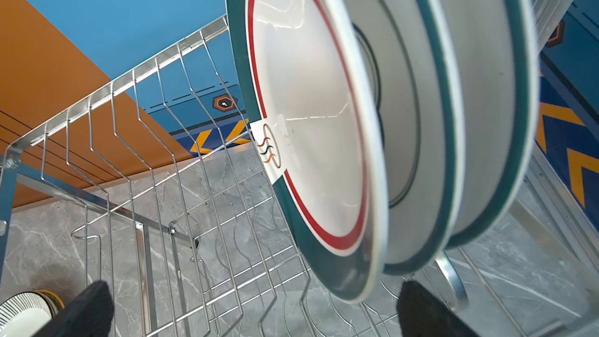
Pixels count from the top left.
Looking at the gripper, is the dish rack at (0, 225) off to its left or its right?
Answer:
Confirmed: left.
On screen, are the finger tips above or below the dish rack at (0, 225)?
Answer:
In the image, the finger tips are below the dish rack at (0, 225).
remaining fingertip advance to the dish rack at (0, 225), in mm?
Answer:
The dish rack at (0, 225): 104 mm.
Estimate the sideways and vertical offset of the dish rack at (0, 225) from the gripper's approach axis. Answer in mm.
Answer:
It's 202 mm to the left and 69 mm down in the gripper's frame.
